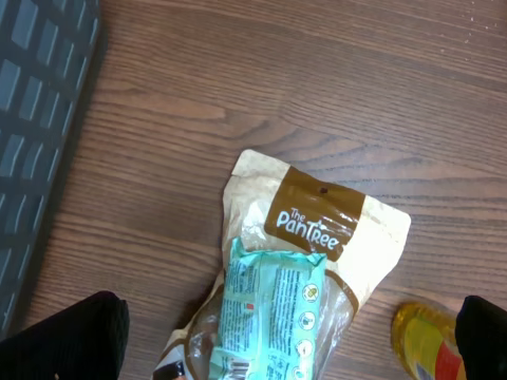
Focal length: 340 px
Horizontally speaking, is the yellow bottle right of the tool tip? (Y/N)
Y
gripper to the mint-green packet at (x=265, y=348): go left or go right?
Left
How far must the jaws travel forward to reach the level of the mint-green packet? Round it.
About 0.10 metres
How far are you from the snack bag at (x=293, y=212)? Measure from the fingertips. Round it.
About 0.18 metres
How much distance separates the camera from the yellow bottle? Round it.
About 0.26 metres
